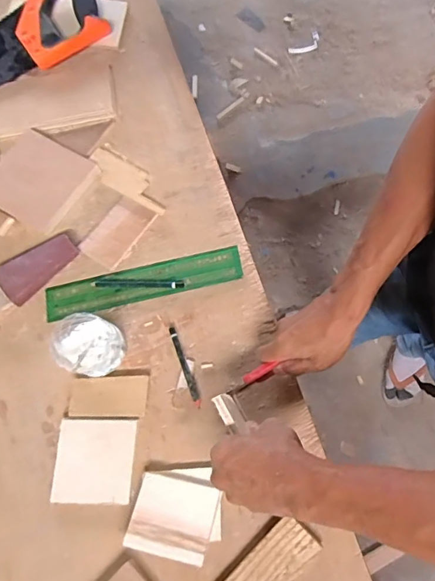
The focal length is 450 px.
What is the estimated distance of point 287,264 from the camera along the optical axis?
141.7 centimetres

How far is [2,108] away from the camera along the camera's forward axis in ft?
2.317

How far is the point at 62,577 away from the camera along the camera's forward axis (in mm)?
544

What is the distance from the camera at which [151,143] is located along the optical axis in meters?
0.671

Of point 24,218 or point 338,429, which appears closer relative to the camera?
point 24,218

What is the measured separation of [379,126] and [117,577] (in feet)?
4.612

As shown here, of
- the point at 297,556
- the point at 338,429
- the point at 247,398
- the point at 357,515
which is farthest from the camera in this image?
the point at 338,429

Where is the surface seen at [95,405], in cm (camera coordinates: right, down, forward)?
(-13.1, 13.1, 57.5)

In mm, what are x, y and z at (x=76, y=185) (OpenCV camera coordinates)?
(-180, -147, 658)

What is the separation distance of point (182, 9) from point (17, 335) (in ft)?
5.053

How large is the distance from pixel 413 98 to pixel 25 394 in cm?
144.2

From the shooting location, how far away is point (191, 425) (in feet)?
1.832

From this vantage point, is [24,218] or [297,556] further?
[24,218]

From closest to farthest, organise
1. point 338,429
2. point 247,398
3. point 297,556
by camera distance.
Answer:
point 297,556
point 247,398
point 338,429

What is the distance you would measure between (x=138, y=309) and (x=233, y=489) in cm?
26.3

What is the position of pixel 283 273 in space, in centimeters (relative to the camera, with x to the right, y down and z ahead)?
(22.5, -6.1, 141.3)

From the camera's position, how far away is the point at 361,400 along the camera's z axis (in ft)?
4.182

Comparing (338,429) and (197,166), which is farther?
(338,429)

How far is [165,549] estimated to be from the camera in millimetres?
513

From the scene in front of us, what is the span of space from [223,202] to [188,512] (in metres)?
0.381

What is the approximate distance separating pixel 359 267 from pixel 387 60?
140.7 cm

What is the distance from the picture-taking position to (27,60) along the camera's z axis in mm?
719

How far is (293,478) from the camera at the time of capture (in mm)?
385
